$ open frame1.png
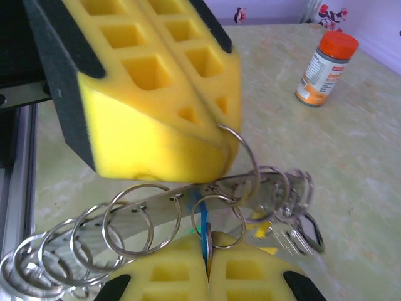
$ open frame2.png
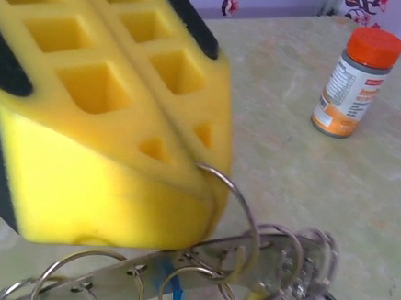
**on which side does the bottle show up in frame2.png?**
right

